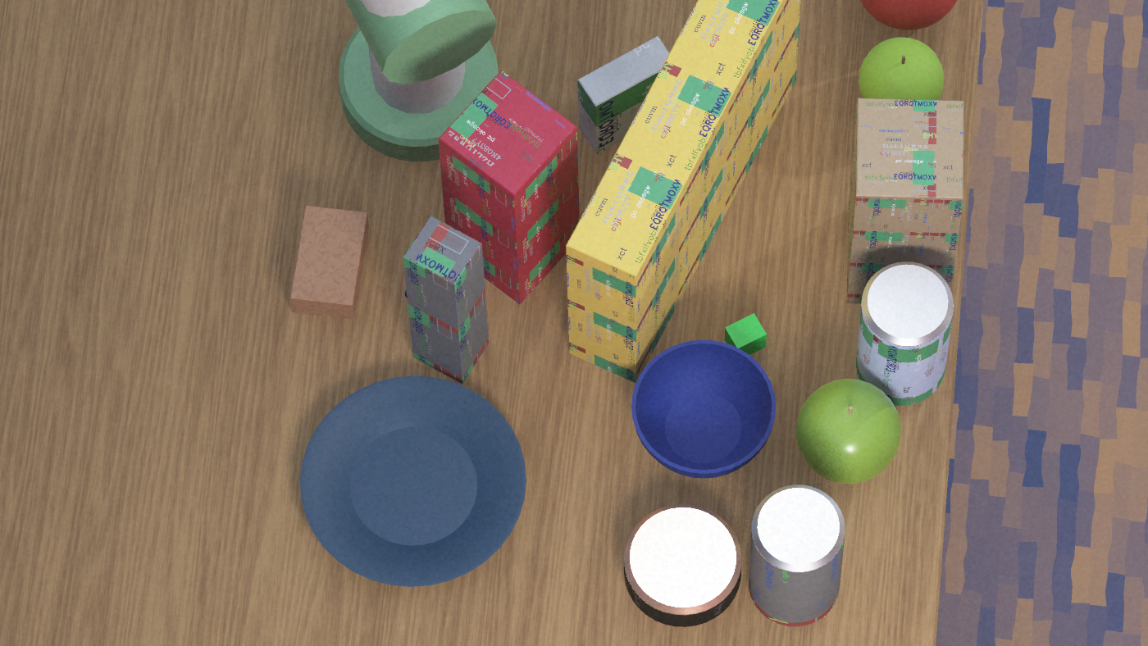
**i need the depth for the spot at (414, 132)
Use feet.**
That's 13.3 feet.

**Give me the range from the camera to the can @ (904, 331). Use feet.**
The camera is 12.7 feet from the can @ (904, 331).

**How far does the box @ (617, 93) sit from the can @ (904, 331)? Use feet.**
About 1.0 feet.

**For this image, determine the depth of the block @ (746, 334). Use feet.**
I'd estimate 13.1 feet.

**Identify whichever of the spot at (1068, 134) and the box @ (617, 93) lies farther from the camera.**
The spot at (1068, 134), by depth.

**What distance separates the spot at (706, 589) from the camera? Use feet.**
12.8 feet or so.

